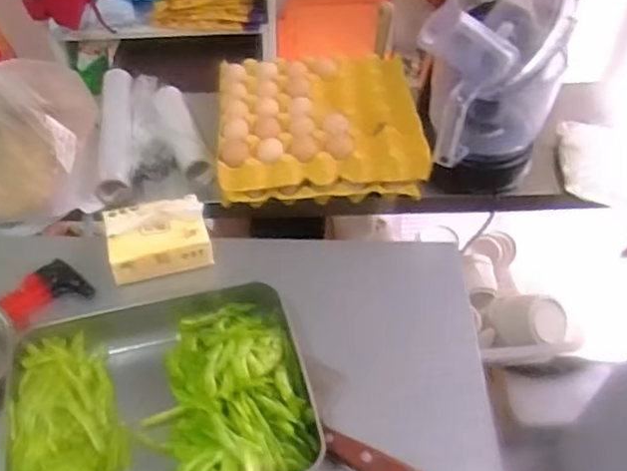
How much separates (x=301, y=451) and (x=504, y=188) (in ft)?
1.784

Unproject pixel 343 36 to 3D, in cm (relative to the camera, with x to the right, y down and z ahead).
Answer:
(7.4, -51.3, 166.6)

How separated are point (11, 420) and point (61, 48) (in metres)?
1.333

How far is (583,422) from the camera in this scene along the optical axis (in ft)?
4.016

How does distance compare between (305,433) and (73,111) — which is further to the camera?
(73,111)

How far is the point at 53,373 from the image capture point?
0.642 m

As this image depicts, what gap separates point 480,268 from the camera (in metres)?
1.310

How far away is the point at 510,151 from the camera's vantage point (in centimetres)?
91.4

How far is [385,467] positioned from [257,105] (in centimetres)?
56.5

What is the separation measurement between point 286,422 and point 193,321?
17.7cm

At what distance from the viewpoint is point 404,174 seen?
0.873 metres

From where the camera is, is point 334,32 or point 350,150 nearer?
point 350,150

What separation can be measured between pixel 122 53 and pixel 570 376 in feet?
5.454

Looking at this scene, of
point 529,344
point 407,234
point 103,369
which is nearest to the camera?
point 103,369

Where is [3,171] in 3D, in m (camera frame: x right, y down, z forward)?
(-0.421, -0.087, 0.829)

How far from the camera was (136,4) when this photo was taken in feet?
5.419

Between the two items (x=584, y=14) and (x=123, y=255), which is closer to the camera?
(x=123, y=255)

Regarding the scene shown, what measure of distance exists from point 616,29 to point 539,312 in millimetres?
883

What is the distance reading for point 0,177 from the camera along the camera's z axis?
828 millimetres

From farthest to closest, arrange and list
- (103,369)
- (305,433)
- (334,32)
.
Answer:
(334,32), (103,369), (305,433)

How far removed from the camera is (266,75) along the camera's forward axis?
100.6 cm

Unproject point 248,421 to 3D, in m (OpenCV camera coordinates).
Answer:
(-0.061, 0.173, 0.576)

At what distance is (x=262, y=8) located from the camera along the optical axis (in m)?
1.694
